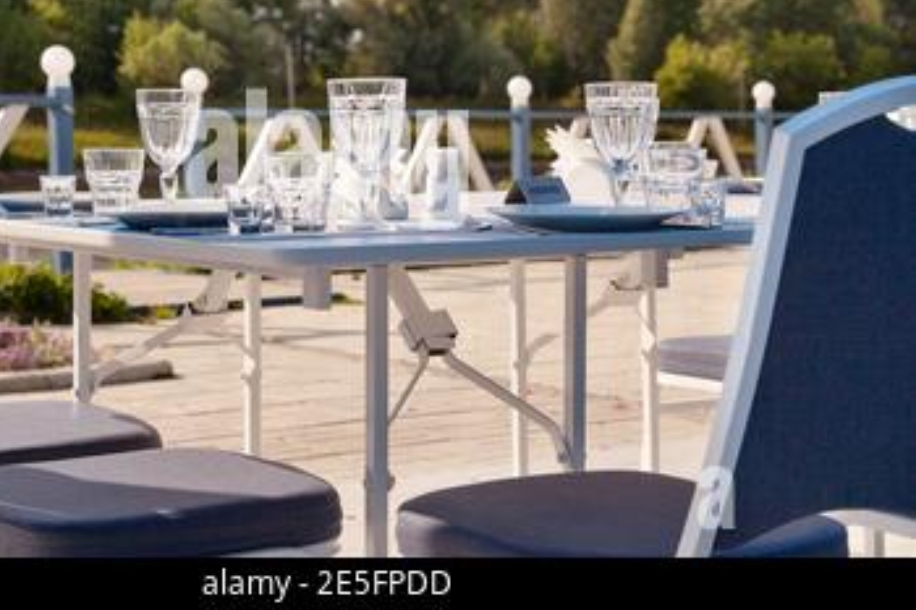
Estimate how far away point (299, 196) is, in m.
2.148
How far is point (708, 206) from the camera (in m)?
2.100
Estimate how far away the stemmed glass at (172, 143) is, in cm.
250.4
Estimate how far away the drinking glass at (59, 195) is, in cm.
249.8
